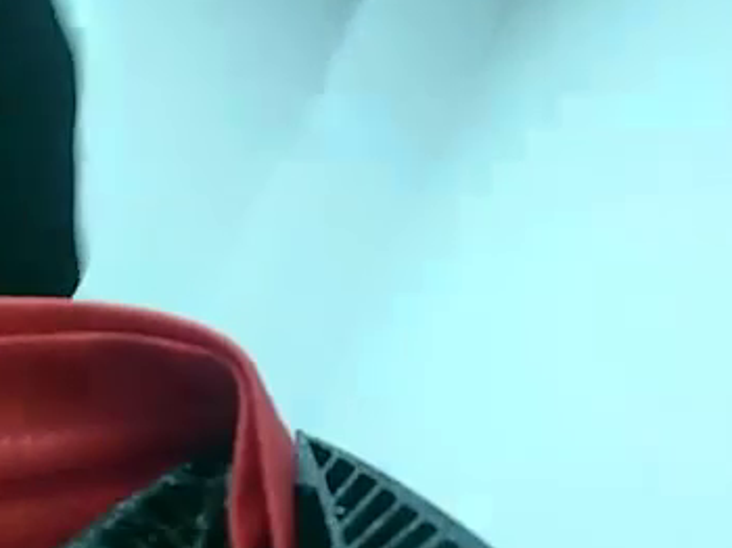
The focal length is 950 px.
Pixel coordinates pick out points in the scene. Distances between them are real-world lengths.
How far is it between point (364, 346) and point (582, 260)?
1.693 feet

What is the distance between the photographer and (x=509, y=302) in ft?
3.750

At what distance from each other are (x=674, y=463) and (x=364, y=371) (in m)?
0.690

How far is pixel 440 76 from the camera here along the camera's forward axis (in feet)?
5.423

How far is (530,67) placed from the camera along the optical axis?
1.401 meters

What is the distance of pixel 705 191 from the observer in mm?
915

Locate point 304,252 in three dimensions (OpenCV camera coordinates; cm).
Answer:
(-10.1, -3.6, 154.9)

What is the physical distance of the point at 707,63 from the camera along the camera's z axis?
1.011 metres

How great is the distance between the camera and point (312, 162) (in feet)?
5.180

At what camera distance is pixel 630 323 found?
923 mm

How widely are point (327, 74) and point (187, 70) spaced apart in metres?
0.246

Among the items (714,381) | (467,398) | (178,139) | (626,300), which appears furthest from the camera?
(178,139)

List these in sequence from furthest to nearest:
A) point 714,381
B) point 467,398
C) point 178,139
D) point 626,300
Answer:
1. point 178,139
2. point 467,398
3. point 626,300
4. point 714,381

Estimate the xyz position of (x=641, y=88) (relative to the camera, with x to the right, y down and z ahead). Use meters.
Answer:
(0.315, -0.212, 1.102)

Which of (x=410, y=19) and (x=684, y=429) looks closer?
(x=684, y=429)

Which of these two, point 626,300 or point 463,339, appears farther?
point 463,339

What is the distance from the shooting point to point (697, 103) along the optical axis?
3.262 feet

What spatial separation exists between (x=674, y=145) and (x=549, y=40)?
457 mm

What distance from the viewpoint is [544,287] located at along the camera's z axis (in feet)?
3.564

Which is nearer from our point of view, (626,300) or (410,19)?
(626,300)

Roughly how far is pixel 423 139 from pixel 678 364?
2.828 feet

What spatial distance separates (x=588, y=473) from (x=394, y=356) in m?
0.510

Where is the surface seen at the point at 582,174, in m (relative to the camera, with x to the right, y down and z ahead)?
(0.255, -0.117, 1.129)
